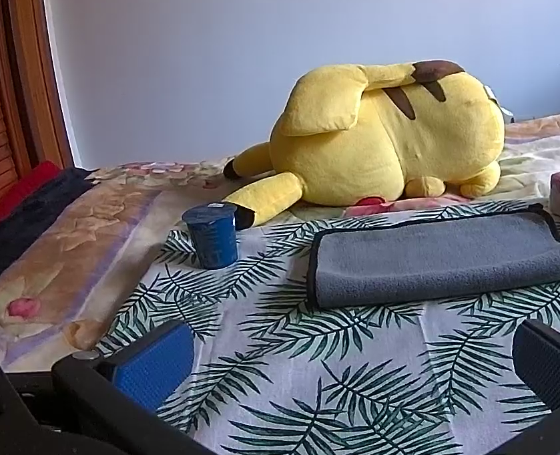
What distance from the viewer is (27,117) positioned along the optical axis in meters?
0.885

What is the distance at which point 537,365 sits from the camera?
0.367ft

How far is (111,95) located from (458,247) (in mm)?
1669

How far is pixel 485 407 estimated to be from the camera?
0.317 meters

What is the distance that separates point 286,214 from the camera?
76.3cm

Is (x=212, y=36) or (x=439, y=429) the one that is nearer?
(x=439, y=429)

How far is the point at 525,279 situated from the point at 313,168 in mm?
380

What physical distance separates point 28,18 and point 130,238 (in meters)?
1.388

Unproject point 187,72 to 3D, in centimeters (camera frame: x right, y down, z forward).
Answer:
(-35.5, -56.9, 177.5)

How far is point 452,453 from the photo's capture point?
0.935 ft

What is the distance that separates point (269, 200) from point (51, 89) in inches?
57.66

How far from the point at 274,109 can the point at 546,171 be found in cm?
117.3

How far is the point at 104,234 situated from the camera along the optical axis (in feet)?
2.408

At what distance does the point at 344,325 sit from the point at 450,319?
97mm

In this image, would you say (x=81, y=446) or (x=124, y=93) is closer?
(x=81, y=446)

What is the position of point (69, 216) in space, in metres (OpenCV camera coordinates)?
(-0.362, -0.016, 0.796)

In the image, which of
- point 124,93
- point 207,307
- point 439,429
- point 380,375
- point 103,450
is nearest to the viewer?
point 103,450

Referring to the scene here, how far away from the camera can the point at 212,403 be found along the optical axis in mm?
365

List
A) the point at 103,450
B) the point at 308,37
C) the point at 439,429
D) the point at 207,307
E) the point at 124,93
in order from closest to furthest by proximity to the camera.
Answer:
the point at 103,450 < the point at 439,429 < the point at 207,307 < the point at 308,37 < the point at 124,93

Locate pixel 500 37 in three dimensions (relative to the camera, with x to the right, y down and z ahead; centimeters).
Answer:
(77.2, -68.3, 155.5)

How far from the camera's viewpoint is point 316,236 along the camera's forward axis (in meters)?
0.608

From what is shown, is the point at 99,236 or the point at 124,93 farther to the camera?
the point at 124,93

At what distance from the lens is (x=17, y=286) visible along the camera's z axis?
59.4 cm
